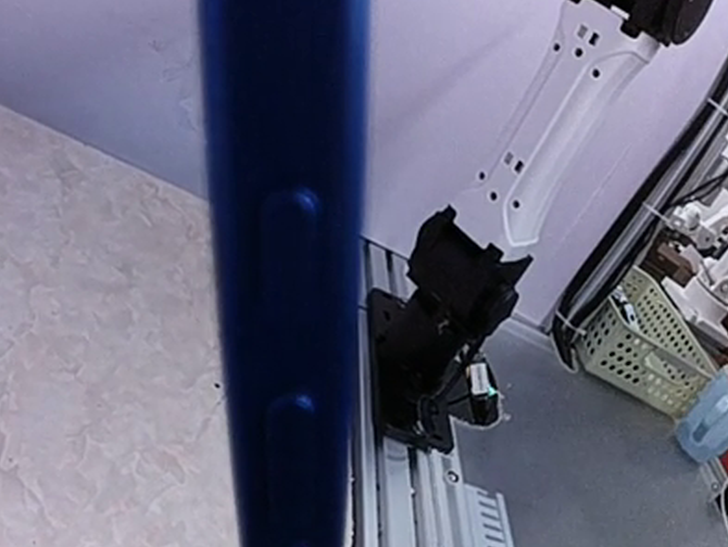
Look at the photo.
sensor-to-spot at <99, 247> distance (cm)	48.5
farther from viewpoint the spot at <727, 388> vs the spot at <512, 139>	spot at <727, 388>
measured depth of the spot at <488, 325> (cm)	51.5
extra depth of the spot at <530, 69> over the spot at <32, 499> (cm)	38.5
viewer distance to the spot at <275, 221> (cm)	3.8
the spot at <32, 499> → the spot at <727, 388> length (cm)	74.8
